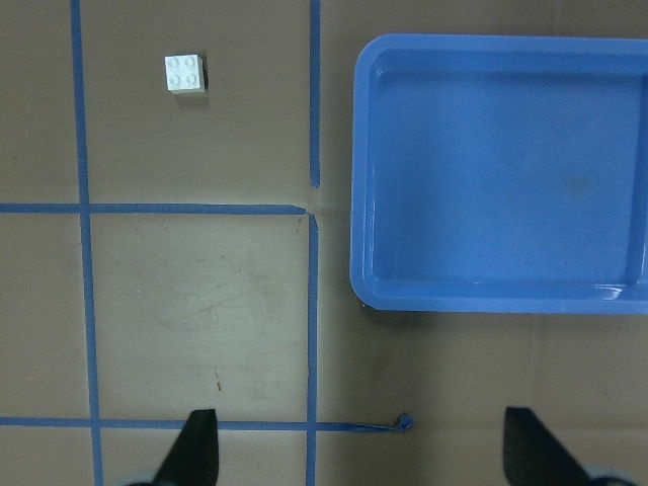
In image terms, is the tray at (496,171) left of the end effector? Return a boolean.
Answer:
false
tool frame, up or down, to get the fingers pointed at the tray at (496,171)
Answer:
up
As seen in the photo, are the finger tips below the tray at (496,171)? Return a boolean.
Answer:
true
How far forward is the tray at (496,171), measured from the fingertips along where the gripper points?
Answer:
approx. 334 mm
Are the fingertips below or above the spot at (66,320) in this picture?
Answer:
below
